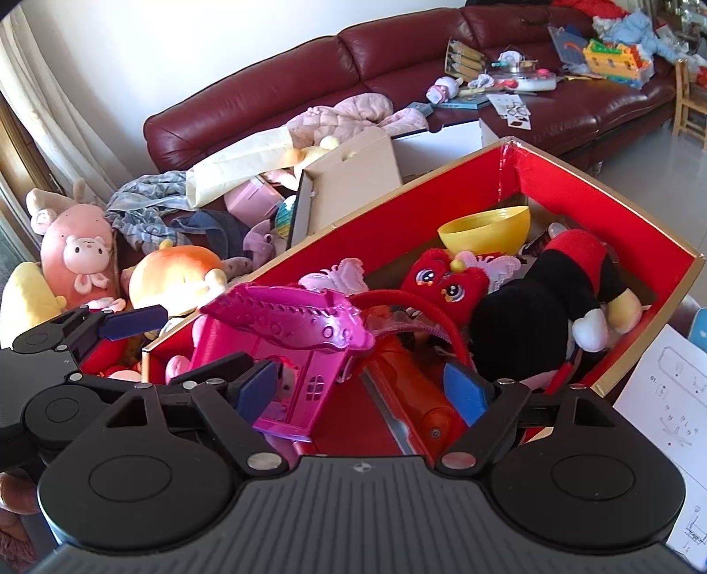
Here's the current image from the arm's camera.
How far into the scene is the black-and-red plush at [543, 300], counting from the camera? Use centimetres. It's roughly 21.9 cm from the lens.
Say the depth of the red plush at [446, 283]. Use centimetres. That's 24.3 cm.
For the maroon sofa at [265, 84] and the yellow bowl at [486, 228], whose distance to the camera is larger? the maroon sofa
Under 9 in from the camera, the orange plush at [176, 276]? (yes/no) No
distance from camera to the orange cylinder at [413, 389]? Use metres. Around 0.232 m.
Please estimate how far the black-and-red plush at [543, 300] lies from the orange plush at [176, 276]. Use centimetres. Close to 55.2 cm.
